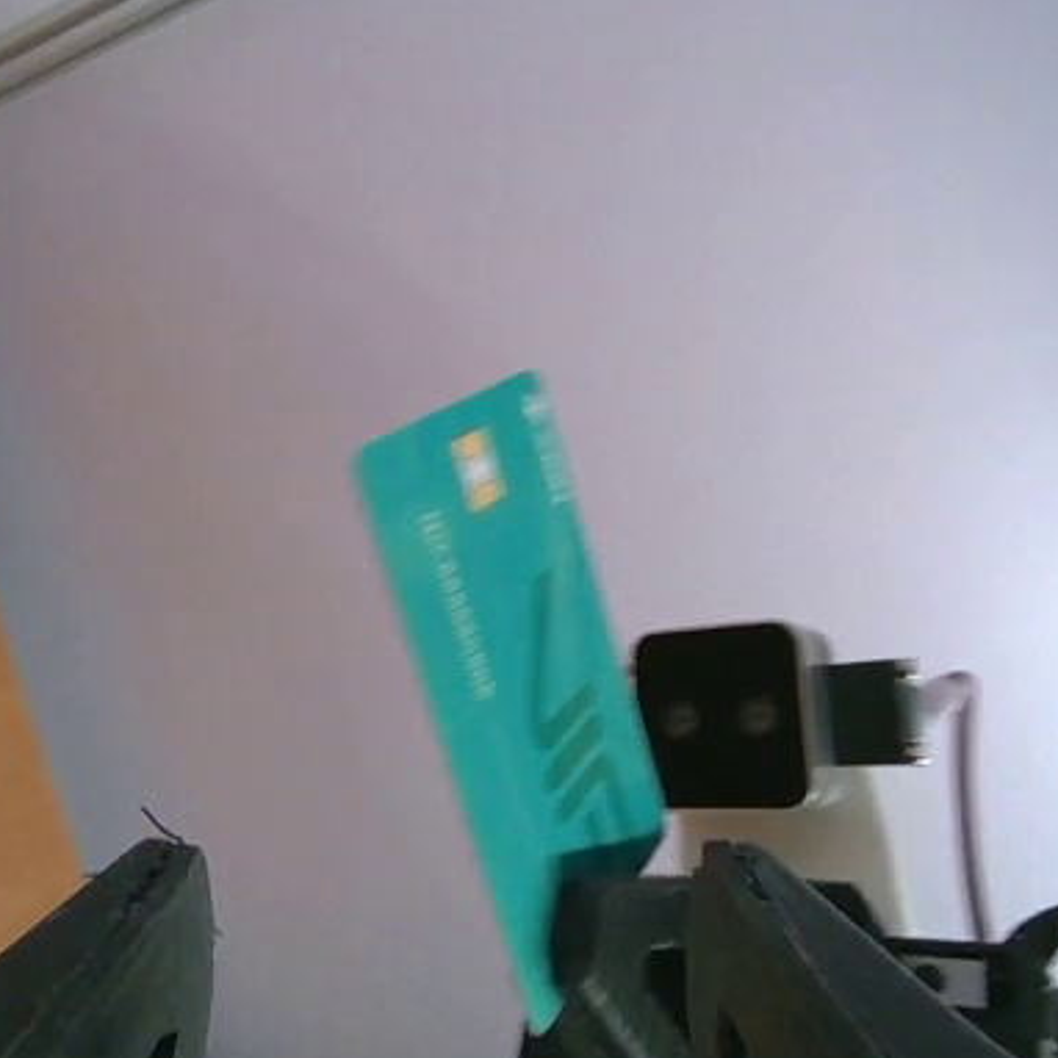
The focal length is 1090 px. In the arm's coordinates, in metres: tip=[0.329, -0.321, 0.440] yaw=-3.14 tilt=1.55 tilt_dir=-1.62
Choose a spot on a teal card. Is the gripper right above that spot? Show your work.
Teal card: at (480, 535)
Where the gripper would land: left of the picture
Error right in the picture ≈ 0.005 m
Error up in the picture ≈ 0.071 m
Picture right, in the arm's axes = (cos(yaw), sin(yaw)) = (cos(-3.14), sin(-3.14)) = (-1.000, -0.002)
Picture up, in the arm's axes = (-sin(yaw), cos(yaw)) = (0.002, -1.000)
Move = error right × picture right + error up × picture up = 0.005 × (-1.000, -0.002) + 0.071 × (0.002, -1.000) = (-0.005, -0.071) m
Goal = tip + move = (0.329, -0.321) + (-0.005, -0.071) = (0.324, -0.392) m
Length of the move = √((-0.005)² + (-0.071)²) = 0.071 m
Lined up (within 0.02 m)? 0.071 ≥ 0.02, so no
